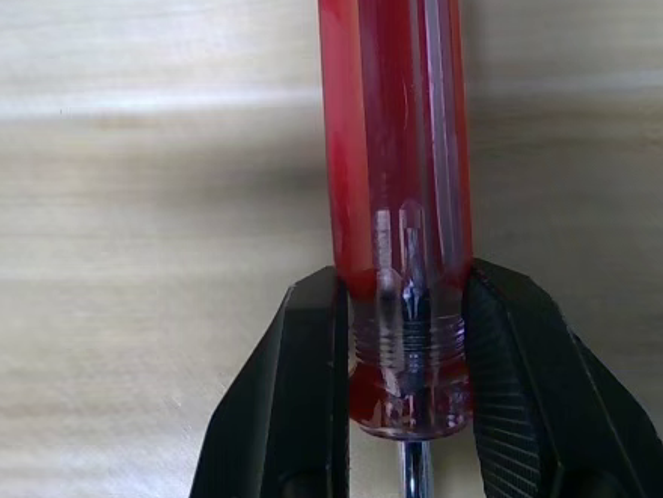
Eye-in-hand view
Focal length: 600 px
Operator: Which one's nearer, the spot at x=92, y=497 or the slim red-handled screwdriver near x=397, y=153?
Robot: The slim red-handled screwdriver near x=397, y=153 sits closer.
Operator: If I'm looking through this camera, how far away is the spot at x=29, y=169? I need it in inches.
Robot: 4.3 inches, roughly.
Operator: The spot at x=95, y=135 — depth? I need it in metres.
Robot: The depth is 0.108 metres.
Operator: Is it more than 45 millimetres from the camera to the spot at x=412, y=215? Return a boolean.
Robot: true
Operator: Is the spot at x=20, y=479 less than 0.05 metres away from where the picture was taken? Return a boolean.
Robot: false
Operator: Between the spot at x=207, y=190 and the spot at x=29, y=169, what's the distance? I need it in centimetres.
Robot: That's roughly 3.3 centimetres.
